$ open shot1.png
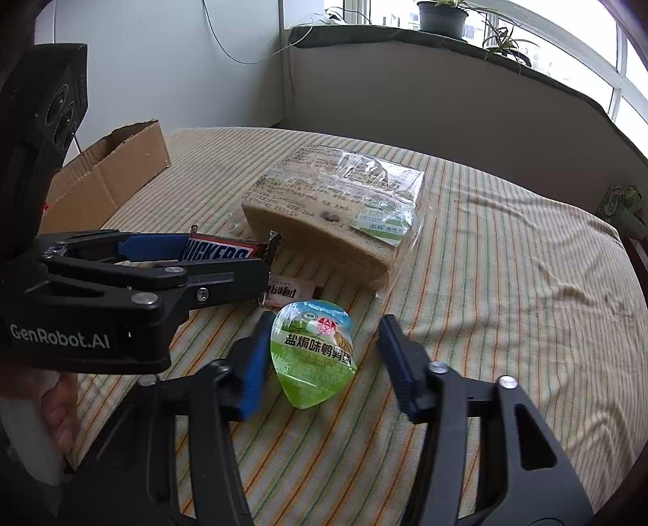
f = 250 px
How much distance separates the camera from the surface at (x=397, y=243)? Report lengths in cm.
12 centimeters.

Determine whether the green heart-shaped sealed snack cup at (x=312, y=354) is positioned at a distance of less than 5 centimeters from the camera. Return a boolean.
False

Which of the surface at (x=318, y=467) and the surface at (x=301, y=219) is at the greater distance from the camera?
The surface at (x=301, y=219).

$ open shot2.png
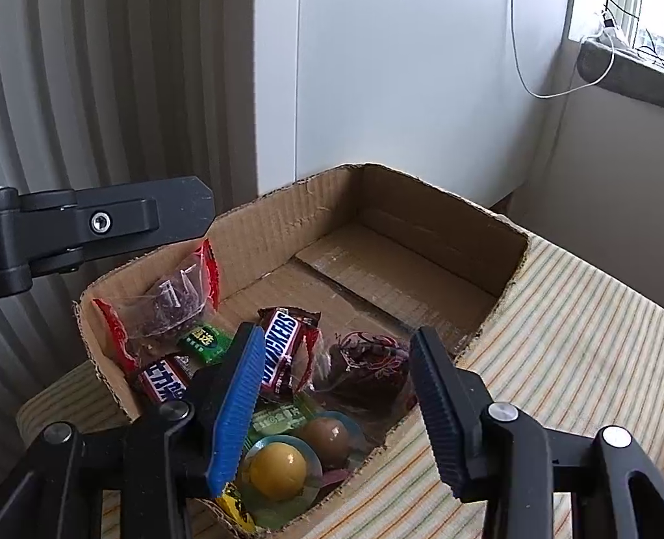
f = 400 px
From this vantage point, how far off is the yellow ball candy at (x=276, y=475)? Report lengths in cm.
16 centimeters.

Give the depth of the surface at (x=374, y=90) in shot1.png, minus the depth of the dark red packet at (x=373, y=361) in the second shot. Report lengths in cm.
34 centimeters.

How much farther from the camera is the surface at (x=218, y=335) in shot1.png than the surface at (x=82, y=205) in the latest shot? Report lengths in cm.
3 centimeters.

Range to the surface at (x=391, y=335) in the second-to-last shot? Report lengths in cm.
10 centimeters.

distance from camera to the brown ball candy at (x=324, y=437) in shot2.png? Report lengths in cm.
18 centimeters.

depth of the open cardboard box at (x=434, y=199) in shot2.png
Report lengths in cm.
30 centimeters.

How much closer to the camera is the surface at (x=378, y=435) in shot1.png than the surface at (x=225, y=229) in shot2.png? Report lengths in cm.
17 centimeters.

